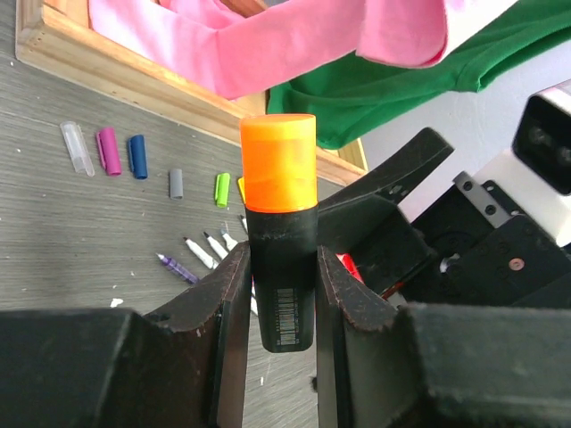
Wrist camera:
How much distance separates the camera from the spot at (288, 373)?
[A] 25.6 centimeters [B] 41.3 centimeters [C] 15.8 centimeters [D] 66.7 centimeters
B
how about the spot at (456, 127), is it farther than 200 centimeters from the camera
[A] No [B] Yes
A
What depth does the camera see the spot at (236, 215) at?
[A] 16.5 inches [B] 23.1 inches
A
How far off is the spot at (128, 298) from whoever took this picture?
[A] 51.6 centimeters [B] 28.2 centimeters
B
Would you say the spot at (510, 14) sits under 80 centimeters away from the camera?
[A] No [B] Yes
B
